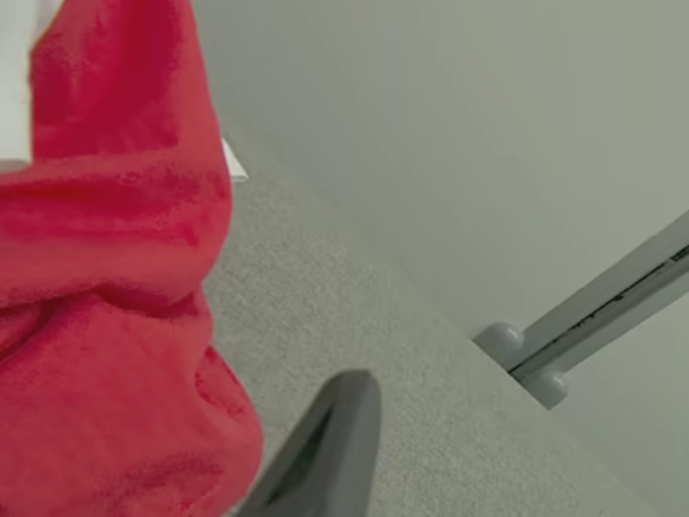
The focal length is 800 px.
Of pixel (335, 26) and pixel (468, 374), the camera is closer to pixel (468, 374).
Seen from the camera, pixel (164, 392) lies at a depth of 8.3 inches.
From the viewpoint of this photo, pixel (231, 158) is 14.0 inches away.
